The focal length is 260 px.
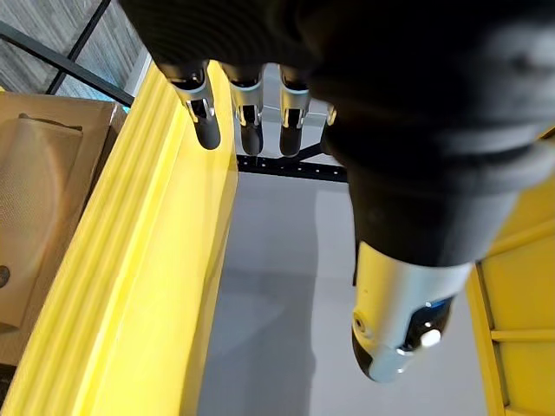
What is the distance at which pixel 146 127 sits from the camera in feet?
0.782

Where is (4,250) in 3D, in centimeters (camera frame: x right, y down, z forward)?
(-34.7, 4.3, 32.1)

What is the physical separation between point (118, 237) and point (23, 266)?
0.789 ft

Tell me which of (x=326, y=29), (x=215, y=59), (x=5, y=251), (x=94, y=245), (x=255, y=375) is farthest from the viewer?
(x=255, y=375)

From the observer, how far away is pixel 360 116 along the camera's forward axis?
52mm

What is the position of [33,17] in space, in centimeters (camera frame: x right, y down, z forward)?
(-72.6, -56.9, 73.5)

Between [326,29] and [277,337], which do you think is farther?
[277,337]

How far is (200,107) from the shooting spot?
137 millimetres

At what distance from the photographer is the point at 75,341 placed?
16.1cm

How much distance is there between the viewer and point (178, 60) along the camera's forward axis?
7.4 centimetres

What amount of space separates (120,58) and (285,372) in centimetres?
137.9

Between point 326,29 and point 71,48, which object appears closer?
point 326,29

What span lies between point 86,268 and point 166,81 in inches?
7.44

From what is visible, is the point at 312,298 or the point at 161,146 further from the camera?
the point at 312,298

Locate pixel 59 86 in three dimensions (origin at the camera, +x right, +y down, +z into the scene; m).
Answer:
(-0.724, -0.413, 0.837)

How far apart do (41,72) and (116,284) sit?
1026mm

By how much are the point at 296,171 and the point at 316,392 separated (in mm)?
624

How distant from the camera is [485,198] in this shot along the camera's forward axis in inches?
2.01

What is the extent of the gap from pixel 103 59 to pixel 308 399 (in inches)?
54.64

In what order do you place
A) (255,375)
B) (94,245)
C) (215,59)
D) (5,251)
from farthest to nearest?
(255,375) → (5,251) → (94,245) → (215,59)

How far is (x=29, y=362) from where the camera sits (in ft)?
0.516

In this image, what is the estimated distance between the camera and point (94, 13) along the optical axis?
935 millimetres

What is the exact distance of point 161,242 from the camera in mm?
219
